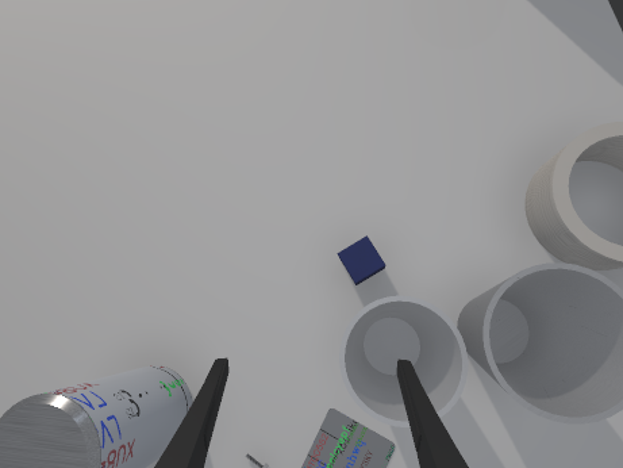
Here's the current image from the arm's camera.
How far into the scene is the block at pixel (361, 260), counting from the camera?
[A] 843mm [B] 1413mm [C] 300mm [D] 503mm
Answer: [C]
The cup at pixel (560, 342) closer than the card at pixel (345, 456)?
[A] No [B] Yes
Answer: [B]
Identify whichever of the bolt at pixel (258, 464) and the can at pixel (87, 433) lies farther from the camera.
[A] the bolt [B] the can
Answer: [A]
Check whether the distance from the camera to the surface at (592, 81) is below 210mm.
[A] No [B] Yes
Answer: [A]
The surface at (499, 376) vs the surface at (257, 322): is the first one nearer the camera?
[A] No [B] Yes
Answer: [B]
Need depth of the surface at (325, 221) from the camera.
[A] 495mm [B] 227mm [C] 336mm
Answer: [C]
